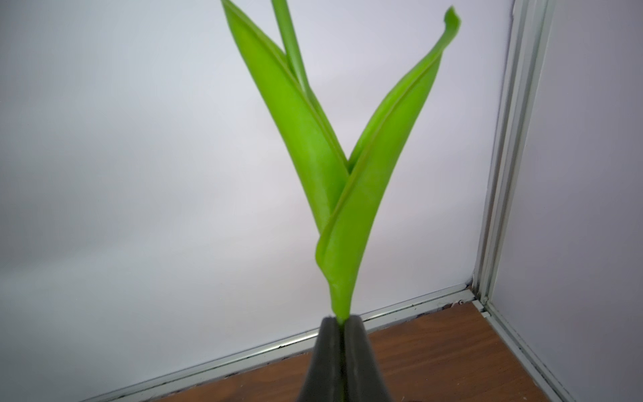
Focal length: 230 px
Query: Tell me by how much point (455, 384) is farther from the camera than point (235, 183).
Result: 62 millimetres
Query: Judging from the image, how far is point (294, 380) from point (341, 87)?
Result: 525 millimetres
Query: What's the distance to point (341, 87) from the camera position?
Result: 312 millimetres
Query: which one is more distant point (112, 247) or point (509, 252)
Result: Point (509, 252)
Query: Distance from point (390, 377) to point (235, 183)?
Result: 443 millimetres
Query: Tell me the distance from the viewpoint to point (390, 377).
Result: 439 millimetres
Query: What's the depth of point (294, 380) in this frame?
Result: 467 millimetres
